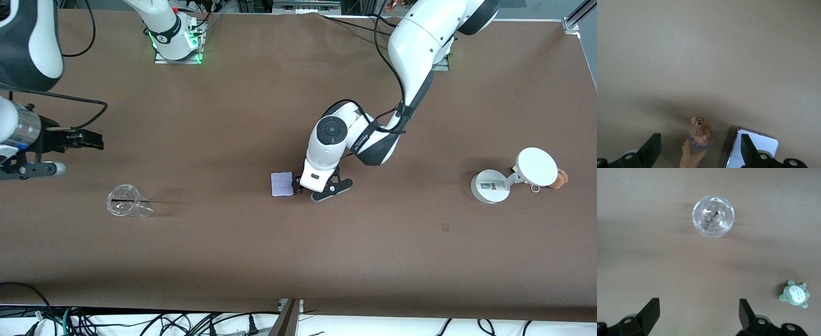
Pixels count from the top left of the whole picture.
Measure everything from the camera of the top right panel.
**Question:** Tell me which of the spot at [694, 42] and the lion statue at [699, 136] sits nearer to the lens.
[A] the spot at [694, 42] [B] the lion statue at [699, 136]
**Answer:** B

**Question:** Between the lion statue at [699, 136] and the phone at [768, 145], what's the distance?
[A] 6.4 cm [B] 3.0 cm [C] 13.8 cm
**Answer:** C

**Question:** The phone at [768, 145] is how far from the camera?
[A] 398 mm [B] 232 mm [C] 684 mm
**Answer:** B

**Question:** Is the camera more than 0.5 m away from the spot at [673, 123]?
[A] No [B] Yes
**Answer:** A

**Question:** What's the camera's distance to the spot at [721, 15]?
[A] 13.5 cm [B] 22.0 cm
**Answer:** B

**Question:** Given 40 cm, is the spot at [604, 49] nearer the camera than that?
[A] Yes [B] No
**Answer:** A

